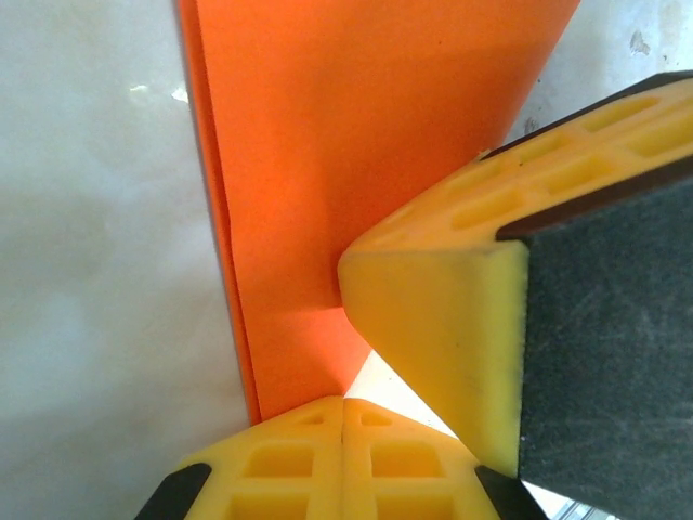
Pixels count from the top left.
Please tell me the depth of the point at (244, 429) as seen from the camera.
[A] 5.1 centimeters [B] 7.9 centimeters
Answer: [B]
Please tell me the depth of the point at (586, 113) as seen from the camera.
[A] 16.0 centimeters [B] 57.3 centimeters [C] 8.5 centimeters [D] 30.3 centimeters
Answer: [C]
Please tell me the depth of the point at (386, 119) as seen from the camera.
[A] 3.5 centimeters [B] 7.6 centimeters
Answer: [B]
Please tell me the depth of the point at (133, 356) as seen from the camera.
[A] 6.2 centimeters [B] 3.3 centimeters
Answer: [A]
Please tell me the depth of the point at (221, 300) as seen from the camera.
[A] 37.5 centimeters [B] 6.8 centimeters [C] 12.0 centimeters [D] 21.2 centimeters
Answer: [B]
